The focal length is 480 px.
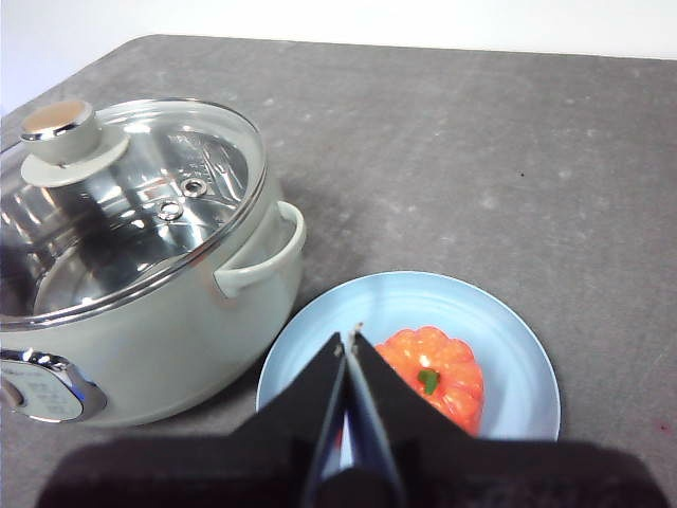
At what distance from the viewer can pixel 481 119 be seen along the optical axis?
577 mm

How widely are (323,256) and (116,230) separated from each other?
0.597 ft

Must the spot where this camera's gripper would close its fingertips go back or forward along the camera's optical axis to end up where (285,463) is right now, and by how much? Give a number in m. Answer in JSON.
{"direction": "back", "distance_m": 0.080}

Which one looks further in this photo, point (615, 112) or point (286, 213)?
point (615, 112)

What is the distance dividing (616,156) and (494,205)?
0.477ft

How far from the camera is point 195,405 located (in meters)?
0.328

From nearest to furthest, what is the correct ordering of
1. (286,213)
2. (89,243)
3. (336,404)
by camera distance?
(336,404)
(286,213)
(89,243)

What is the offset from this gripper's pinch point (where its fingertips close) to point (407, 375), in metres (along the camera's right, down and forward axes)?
(0.037, 0.049, 0.156)

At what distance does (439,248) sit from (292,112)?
1.074 feet

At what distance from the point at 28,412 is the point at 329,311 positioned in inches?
8.24

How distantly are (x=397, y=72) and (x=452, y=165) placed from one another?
243 millimetres

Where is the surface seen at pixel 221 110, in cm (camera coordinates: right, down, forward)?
(-10.0, -11.4, 38.2)

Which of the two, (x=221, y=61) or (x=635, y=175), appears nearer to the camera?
(x=635, y=175)

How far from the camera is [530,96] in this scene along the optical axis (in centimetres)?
59.7

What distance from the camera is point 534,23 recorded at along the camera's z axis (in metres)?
0.660

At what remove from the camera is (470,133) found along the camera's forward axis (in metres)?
0.560

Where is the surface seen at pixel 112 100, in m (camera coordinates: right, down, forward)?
(-0.372, -0.242, 0.761)

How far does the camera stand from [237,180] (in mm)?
382

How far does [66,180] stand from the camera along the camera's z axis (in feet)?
0.947

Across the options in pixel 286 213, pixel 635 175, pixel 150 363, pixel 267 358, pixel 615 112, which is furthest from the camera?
pixel 615 112

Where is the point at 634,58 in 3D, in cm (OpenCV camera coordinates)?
(37.7, -25.5, 62.8)

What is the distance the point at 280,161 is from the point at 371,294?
0.834 feet

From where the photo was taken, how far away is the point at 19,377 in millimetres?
266

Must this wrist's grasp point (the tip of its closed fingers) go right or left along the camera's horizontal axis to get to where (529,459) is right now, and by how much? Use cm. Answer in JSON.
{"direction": "right", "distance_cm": 2.1}

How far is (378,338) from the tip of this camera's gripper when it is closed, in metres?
0.248

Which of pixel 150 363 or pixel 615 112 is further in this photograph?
pixel 615 112

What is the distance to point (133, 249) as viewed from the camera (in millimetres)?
421
